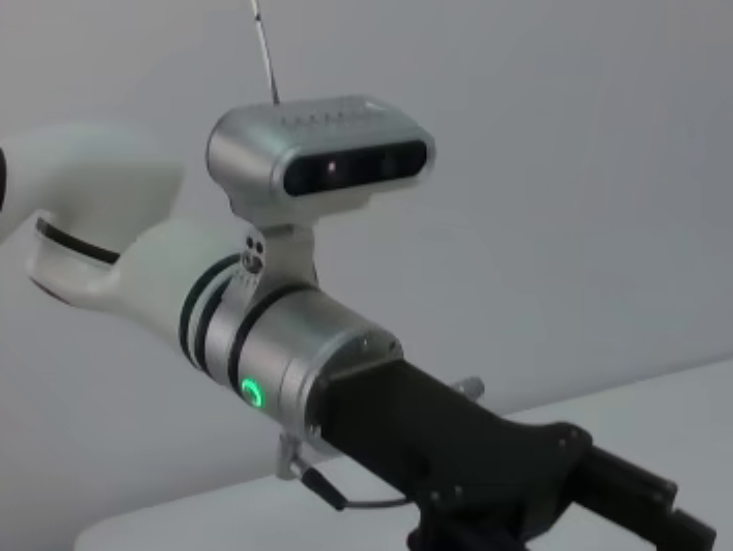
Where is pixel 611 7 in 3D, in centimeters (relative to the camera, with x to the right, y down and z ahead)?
(17.1, -18.7, 87.7)

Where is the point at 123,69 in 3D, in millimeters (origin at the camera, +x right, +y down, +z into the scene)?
(-159, -135, 836)

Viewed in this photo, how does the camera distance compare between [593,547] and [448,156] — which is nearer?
[593,547]

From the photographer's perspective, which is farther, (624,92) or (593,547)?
(624,92)

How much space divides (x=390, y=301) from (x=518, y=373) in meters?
0.111

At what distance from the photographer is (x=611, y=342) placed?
92.0 cm

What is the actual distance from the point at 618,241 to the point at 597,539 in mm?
304

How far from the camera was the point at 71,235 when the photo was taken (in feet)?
1.882

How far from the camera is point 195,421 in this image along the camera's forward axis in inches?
34.84

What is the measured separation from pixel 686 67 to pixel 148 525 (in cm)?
49.0

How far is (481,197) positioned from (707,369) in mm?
214

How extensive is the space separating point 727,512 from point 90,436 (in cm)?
43.8

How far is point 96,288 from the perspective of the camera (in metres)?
0.568

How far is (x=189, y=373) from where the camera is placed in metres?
0.879

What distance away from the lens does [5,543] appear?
2.872ft

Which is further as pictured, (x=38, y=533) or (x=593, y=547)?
(x=38, y=533)

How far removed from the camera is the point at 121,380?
2.860 feet

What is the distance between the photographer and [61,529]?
88.0 centimetres

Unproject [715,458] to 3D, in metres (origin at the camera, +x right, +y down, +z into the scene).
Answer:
(0.209, 0.110, 0.741)

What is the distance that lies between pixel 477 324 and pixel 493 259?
0.048 metres

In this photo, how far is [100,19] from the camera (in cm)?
82.9
